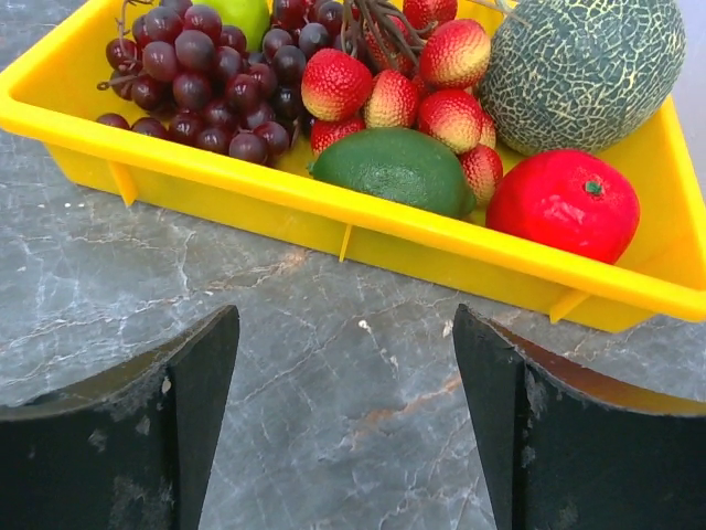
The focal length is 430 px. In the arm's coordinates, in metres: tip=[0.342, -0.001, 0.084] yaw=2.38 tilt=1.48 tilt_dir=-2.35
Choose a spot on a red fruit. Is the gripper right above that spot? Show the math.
Red fruit: pixel (563, 199)
Spot straight below the gripper: (322, 390)
Gap right in the picture ≈ 0.111 m
Gap up in the picture ≈ 0.077 m
Picture right, in the arm's axes = (cos(yaw), sin(yaw)) = (cos(2.38), sin(2.38)) = (-0.724, 0.690)
Picture up, in the arm's axes = (-sin(yaw), cos(yaw)) = (-0.690, -0.724)
Move = gap right × picture right + gap up × picture up = 0.111 × (-0.724, 0.690) + 0.077 × (-0.690, -0.724) = (-0.133, 0.021) m
Goal = tip + move = (0.342, -0.001) + (-0.133, 0.021) = (0.209, 0.020) m
Length of the move = √((-0.133)² + 0.021²) = 0.135 m
Lined up (within 0.02 m)? 0.135 ≥ 0.02, so no
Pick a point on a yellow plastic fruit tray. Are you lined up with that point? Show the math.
Yellow plastic fruit tray: pixel (673, 269)
Spot straight below the gripper: (322, 390)
Gap right in the picture ≈ 0.181 m
Gap up in the picture ≈ 0.054 m
Picture right, in the arm's axes = (cos(yaw), sin(yaw)) = (cos(2.38), sin(2.38)) = (-0.724, 0.690)
Picture up, in the arm's axes = (-sin(yaw), cos(yaw)) = (-0.690, -0.724)
Move = gap right × picture right + gap up × picture up = 0.181 × (-0.724, 0.690) + 0.054 × (-0.690, -0.724) = (-0.168, 0.086) m
Goal = tip + move = (0.342, -0.001) + (-0.168, 0.086) = (0.174, 0.085) m
Length of the move = √((-0.168)² + 0.086²) = 0.189 m
Lined up (within 0.02 m)? 0.189 ≥ 0.02, so no
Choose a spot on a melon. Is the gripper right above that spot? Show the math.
Melon: pixel (577, 76)
Spot straight below the gripper: (322, 390)
Gap right in the picture ≈ 0.131 m
Gap up in the picture ≈ 0.151 m
Picture right, in the arm's axes = (cos(yaw), sin(yaw)) = (cos(2.38), sin(2.38)) = (-0.724, 0.690)
Picture up, in the arm's axes = (-sin(yaw), cos(yaw)) = (-0.690, -0.724)
Move = gap right × picture right + gap up × picture up = 0.131 × (-0.724, 0.690) + 0.151 × (-0.690, -0.724) = (-0.199, -0.019) m
Goal = tip + move = (0.342, -0.001) + (-0.199, -0.019) = (0.143, -0.020) m
Length of the move = √((-0.199)² + (-0.019)²) = 0.200 m
Lined up (within 0.02 m)? 0.200 ≥ 0.02, so no
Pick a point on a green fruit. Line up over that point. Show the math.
Green fruit: pixel (398, 165)
Spot straight below the gripper: (322, 390)
Gap right in the picture ≈ 0.029 m
Gap up in the picture ≈ 0.094 m
Picture right, in the arm's axes = (cos(yaw), sin(yaw)) = (cos(2.38), sin(2.38)) = (-0.724, 0.690)
Picture up, in the arm's axes = (-sin(yaw), cos(yaw)) = (-0.690, -0.724)
Move = gap right × picture right + gap up × picture up = 0.029 × (-0.724, 0.690) + 0.094 × (-0.690, -0.724) = (-0.086, -0.048) m
Goal = tip + move = (0.342, -0.001) + (-0.086, -0.048) = (0.256, -0.049) m
Length of the move = √((-0.086)² + (-0.048)²) = 0.098 m
Lined up to begin with (within 0.02 m)? 0.098 ≥ 0.02, so no
